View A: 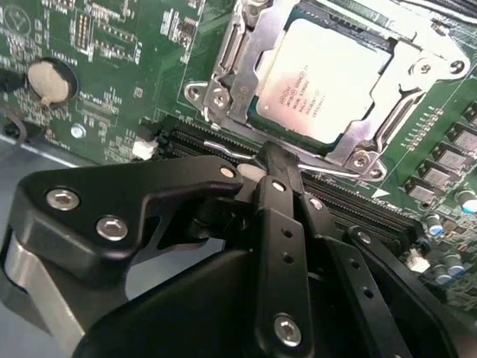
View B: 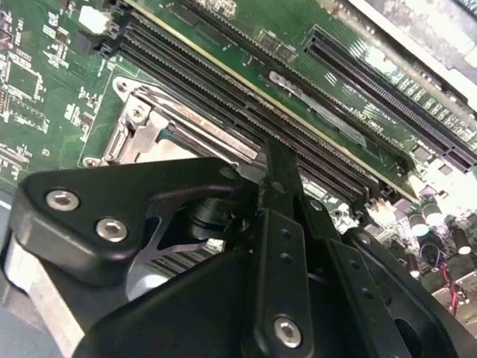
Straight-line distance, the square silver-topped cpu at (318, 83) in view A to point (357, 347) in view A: 101 millimetres.
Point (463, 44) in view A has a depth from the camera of 127 millimetres.
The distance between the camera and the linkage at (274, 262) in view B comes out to 81 millimetres.
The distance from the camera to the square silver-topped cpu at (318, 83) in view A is 139 millimetres.
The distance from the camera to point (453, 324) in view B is 91 millimetres.
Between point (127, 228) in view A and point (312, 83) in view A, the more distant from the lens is point (312, 83) in view A.
